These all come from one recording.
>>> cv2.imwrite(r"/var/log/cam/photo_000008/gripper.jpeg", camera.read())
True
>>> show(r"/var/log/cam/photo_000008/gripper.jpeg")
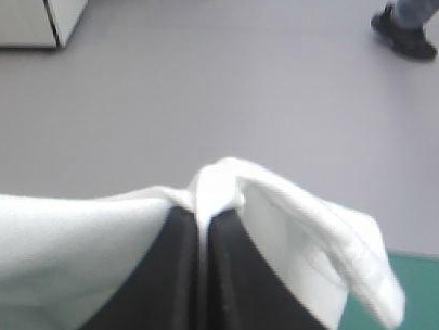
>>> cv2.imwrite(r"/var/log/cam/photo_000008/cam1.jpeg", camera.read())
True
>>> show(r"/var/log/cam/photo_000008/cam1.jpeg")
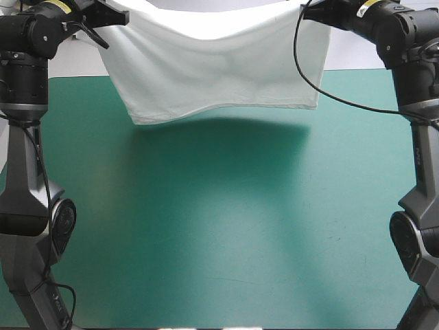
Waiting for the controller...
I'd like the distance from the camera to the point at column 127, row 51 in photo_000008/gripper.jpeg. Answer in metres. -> Close to 2.21 m.
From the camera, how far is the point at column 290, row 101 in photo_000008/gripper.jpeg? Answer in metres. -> I'd say 1.93 m.
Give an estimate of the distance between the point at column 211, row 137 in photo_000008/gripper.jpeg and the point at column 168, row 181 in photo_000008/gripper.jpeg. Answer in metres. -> About 0.23 m, straight-line.
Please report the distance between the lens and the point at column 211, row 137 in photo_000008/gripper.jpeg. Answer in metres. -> I'd estimate 1.83 m.
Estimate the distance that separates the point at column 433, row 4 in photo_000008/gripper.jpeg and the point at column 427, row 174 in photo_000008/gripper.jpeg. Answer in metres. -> Roughly 0.64 m.
